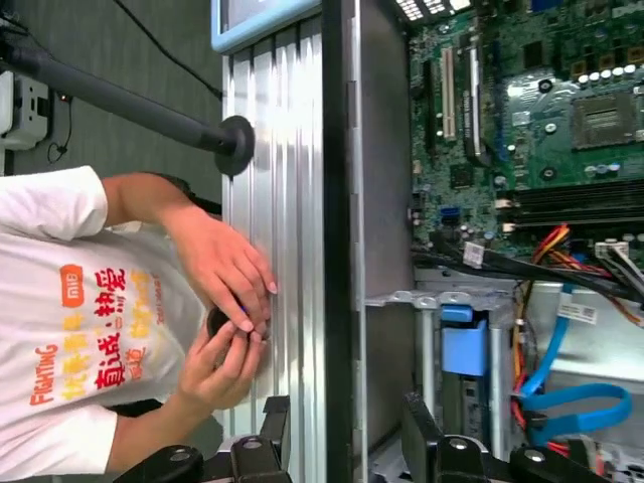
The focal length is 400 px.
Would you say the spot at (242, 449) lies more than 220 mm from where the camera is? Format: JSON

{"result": false}

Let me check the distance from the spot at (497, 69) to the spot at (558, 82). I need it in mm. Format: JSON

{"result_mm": 51}

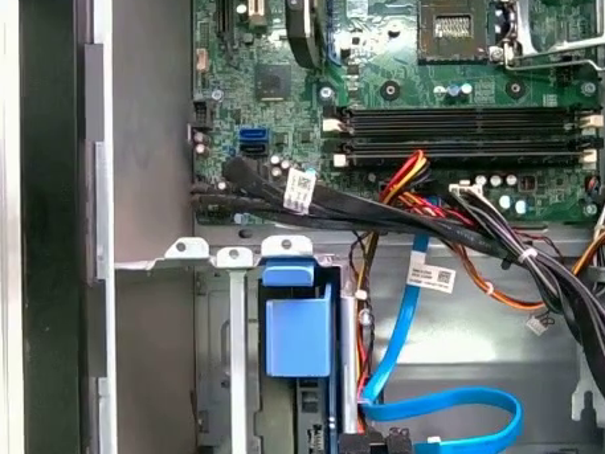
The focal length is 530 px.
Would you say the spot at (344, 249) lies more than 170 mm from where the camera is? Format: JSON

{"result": true}

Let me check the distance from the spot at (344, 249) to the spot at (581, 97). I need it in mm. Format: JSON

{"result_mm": 168}

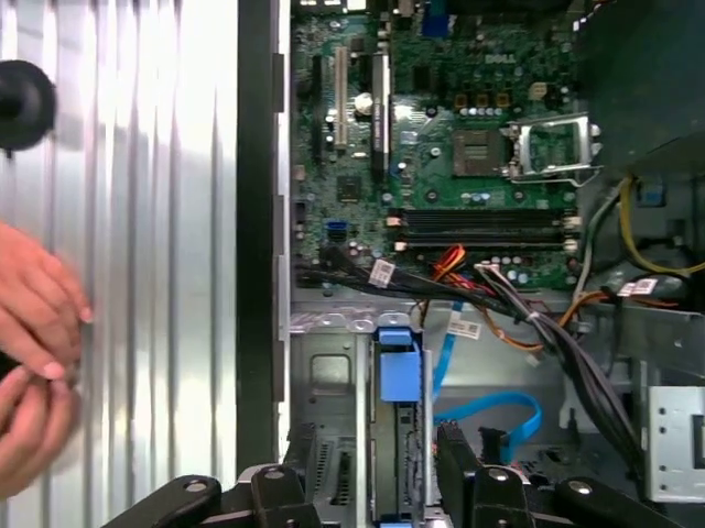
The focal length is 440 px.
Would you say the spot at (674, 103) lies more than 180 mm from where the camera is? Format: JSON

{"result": true}

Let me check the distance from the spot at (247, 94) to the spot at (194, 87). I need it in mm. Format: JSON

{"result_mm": 217}

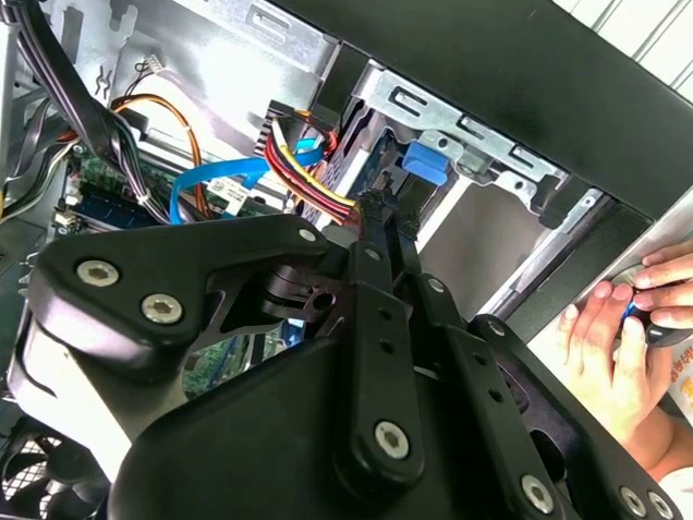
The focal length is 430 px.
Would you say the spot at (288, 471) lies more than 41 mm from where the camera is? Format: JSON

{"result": true}

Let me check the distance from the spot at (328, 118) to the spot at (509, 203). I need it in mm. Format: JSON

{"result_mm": 134}

